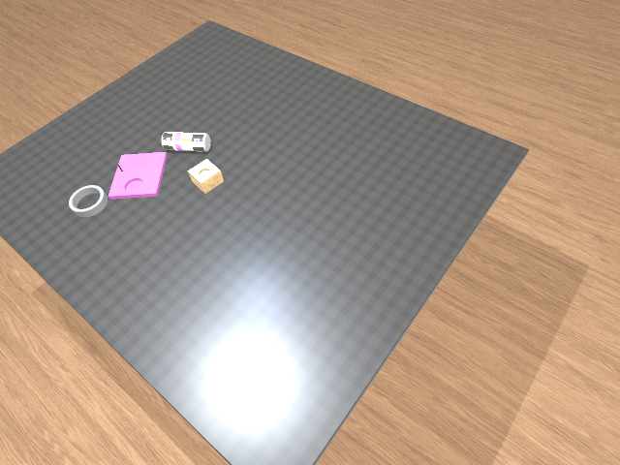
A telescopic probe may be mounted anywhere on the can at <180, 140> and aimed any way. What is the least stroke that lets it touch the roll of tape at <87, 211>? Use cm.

20.7 cm

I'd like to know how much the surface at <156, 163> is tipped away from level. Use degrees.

0 deg

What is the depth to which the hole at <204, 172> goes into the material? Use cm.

0.8 cm

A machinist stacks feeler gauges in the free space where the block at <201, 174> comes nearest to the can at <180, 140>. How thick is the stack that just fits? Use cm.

6.1 cm

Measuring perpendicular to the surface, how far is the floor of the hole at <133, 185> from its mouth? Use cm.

1.0 cm

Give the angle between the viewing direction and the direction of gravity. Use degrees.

35 deg

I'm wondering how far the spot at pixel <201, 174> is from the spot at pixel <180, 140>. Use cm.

15.0 cm

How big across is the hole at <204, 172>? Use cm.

3.2 cm

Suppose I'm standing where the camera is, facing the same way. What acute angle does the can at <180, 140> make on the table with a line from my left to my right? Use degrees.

7 deg

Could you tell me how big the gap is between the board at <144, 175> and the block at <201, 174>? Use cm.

9.1 cm

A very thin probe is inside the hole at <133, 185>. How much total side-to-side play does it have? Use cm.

5.3 cm

